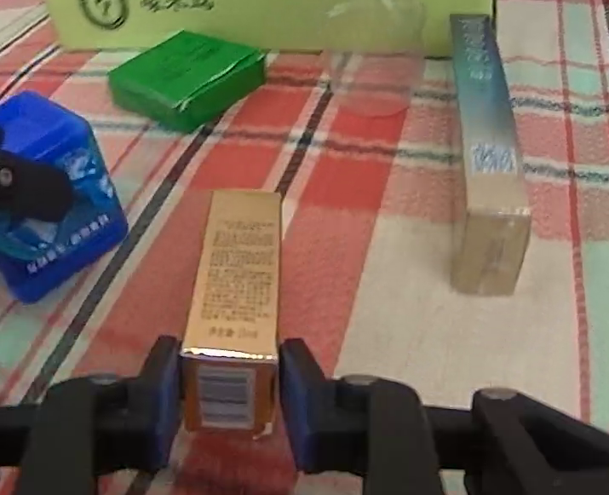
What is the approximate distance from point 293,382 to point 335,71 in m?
0.20

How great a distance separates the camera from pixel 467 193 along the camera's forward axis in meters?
0.20

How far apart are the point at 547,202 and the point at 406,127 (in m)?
0.08

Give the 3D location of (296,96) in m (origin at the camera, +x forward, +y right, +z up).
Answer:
(0.315, -0.003, 0.076)

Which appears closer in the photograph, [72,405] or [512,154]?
[72,405]

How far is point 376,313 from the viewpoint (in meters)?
0.21

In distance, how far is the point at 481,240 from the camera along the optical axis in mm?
198

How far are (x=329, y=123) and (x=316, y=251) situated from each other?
3.34 inches

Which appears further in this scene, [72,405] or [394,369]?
[394,369]

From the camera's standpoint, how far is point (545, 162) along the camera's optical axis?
0.865 feet

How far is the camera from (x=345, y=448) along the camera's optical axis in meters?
0.10

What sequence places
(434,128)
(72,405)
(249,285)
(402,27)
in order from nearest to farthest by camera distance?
(72,405), (249,285), (402,27), (434,128)

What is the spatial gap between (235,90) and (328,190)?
0.09 metres

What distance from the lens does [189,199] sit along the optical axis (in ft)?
0.86

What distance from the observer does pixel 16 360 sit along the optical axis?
206 mm

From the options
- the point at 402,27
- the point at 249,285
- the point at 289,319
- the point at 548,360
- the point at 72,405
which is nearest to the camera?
the point at 72,405

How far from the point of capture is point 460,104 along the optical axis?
0.23 metres

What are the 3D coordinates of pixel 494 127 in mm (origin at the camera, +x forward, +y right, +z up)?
(220, 69, 42)

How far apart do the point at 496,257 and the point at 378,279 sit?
0.142 feet

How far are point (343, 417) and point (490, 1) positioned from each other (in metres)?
0.26

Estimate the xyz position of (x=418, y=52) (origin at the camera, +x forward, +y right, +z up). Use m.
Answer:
(0.281, 0.054, 0.089)

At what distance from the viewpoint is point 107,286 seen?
9.05 inches

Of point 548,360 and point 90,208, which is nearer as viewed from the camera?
point 548,360
